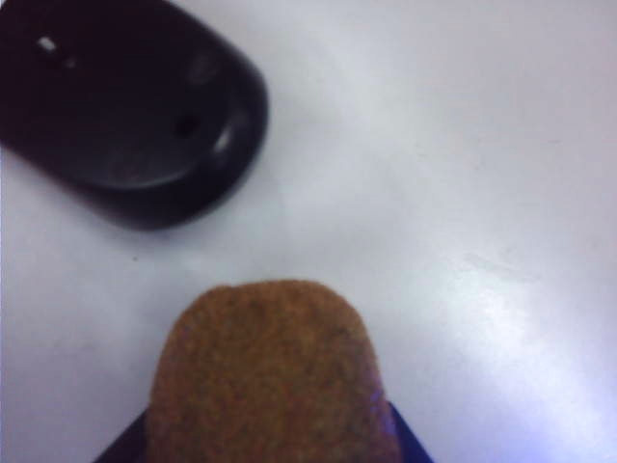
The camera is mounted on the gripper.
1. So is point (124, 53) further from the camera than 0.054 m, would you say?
Yes
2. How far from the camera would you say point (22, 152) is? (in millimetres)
The depth is 102 mm.
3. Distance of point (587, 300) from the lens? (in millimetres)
Depth: 125 mm.
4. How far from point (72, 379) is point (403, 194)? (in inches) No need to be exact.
Just about 4 in.
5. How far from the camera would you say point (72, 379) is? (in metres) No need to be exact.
Estimated at 0.12 m.
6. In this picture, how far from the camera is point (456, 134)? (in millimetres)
Its depth is about 138 mm.
